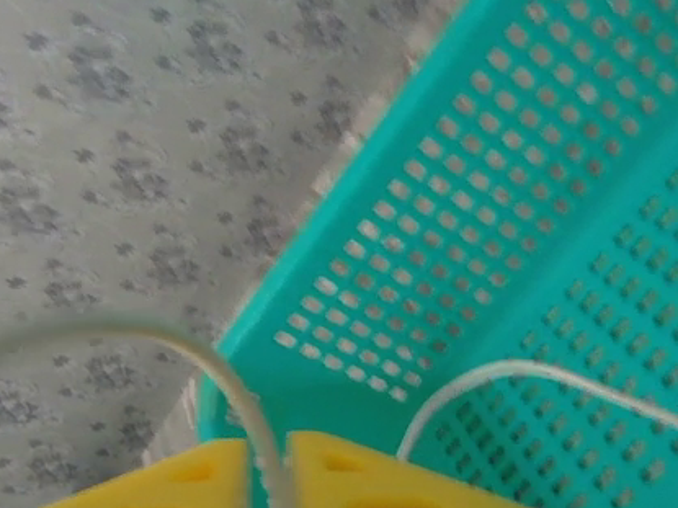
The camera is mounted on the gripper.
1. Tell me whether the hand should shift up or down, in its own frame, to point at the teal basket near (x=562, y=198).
In the gripper frame, pointing straight at the teal basket near (x=562, y=198) requires the gripper to move down.
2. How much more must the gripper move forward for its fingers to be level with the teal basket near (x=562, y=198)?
Depth-wise, along the approach, the teal basket lies in front of the fingers by 182 millimetres.
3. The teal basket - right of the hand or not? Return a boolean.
true
